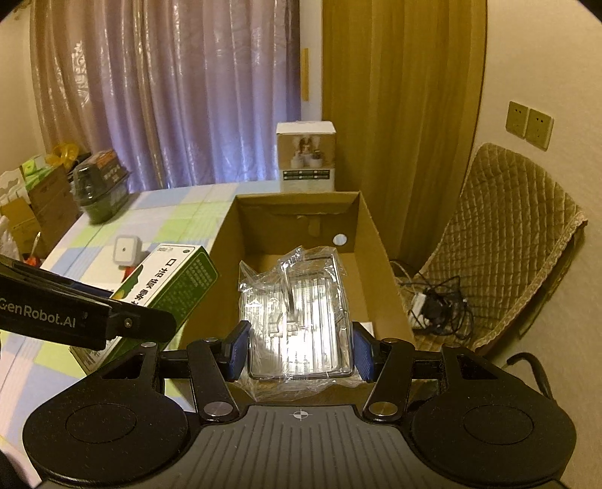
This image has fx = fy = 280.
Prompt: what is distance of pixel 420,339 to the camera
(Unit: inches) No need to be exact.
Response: 29in

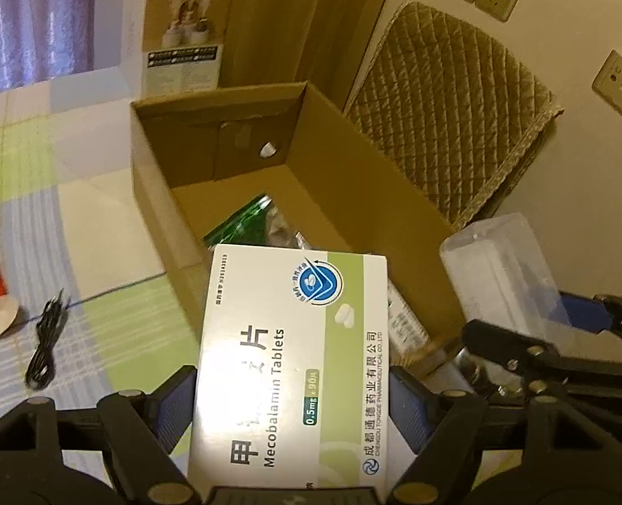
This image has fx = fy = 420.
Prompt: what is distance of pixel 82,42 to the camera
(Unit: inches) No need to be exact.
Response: 49in

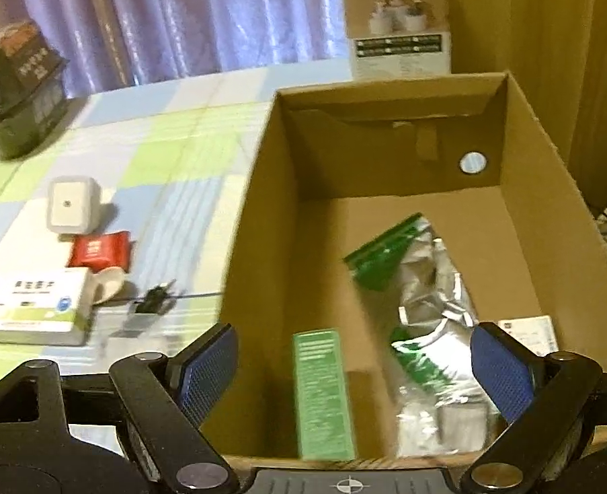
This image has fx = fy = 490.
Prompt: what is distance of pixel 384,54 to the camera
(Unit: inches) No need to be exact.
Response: 23in

